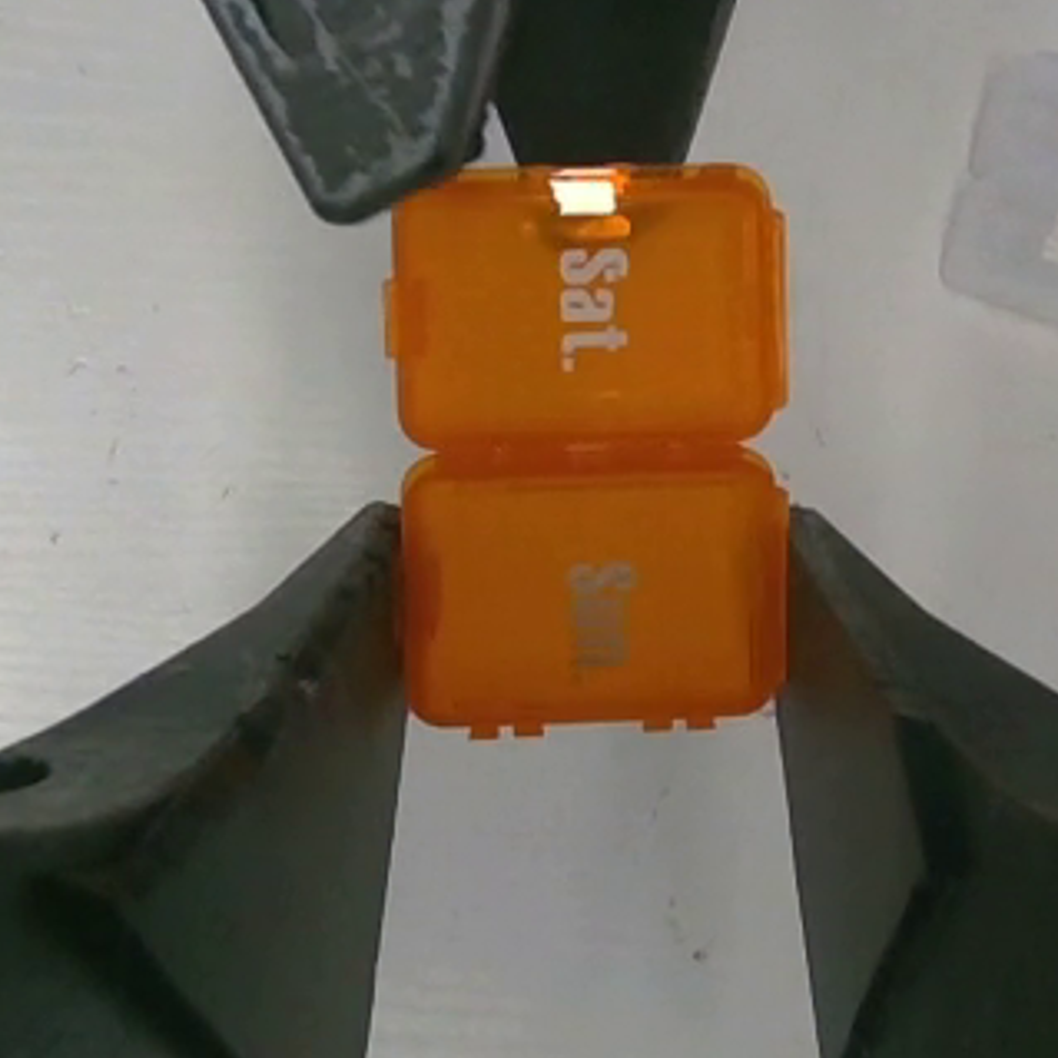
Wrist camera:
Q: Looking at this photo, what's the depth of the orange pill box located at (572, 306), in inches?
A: 5 in, roughly.
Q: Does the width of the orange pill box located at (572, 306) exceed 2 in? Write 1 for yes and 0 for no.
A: 0
